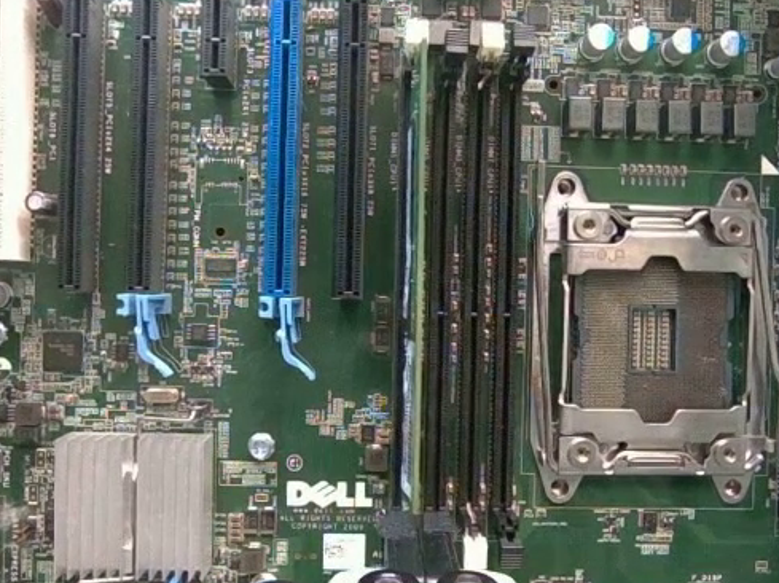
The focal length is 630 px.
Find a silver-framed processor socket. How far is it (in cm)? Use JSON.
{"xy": [657, 336], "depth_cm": 19.6}
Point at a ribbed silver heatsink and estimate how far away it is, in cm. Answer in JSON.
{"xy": [125, 504], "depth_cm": 18.4}
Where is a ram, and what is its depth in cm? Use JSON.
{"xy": [413, 262], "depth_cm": 18.9}
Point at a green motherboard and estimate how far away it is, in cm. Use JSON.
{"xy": [228, 389], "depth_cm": 19.3}
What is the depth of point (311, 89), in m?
0.19
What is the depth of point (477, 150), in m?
0.19
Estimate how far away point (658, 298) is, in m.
0.20
